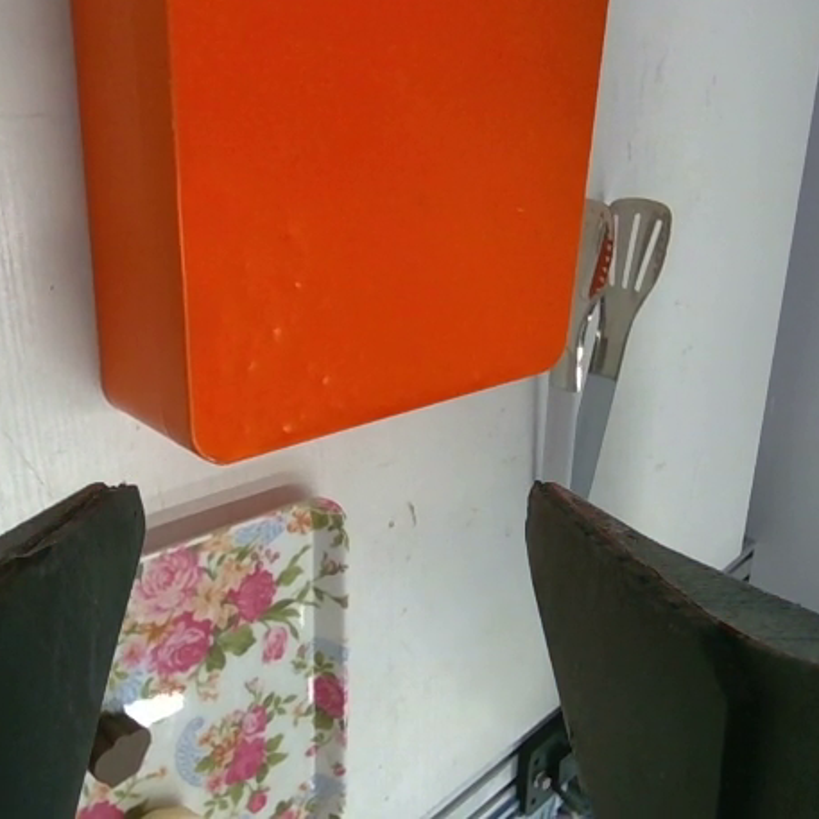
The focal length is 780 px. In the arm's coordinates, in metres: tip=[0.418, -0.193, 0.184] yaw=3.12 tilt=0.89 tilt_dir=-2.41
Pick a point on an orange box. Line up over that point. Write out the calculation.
Orange box: pixel (337, 103)
Where the gripper would land: (13, 338)
Error right in the picture ≈ 0.087 m
Error up in the picture ≈ 0.076 m
Picture right, in the arm's axes = (cos(yaw), sin(yaw)) = (cos(3.12), sin(3.12)) = (-1.000, 0.022)
Picture up, in the arm's axes = (-sin(yaw), cos(yaw)) = (-0.022, -1.000)
Move = error right · picture right + error up · picture up = 0.087 · (-1.000, 0.022) + 0.076 · (-0.022, -1.000) = (-0.089, -0.074) m
Target = tip + move = (0.418, -0.193) + (-0.089, -0.074) = (0.329, -0.267) m
Distance to move = √((-0.089)² + (-0.074)²) = 0.116 m
Lined up before the move (within 0.02 m)? 0.116 ≥ 0.02, so no
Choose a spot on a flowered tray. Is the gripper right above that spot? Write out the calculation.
Flowered tray: pixel (232, 640)
Where the gripper would land: (13, 338)
Error right in the picture ≈ 0.079 m
Error up in the picture ≈ -0.157 m
Picture right, in the arm's axes = (cos(yaw), sin(yaw)) = (cos(3.12), sin(3.12)) = (-1.000, 0.022)
Picture up, in the arm's axes = (-sin(yaw), cos(yaw)) = (-0.022, -1.000)
Move = error right · picture right + error up · picture up = 0.079 · (-1.000, 0.022) + (-0.157) · (-0.022, -1.000) = (-0.076, 0.159) m
Target = tip + move = (0.418, -0.193) + (-0.076, 0.159) = (0.342, -0.034) m
Distance to move = √((-0.076)² + 0.159²) = 0.176 m
Lined up (within 0.02 m)? 0.176 ≥ 0.02, so no
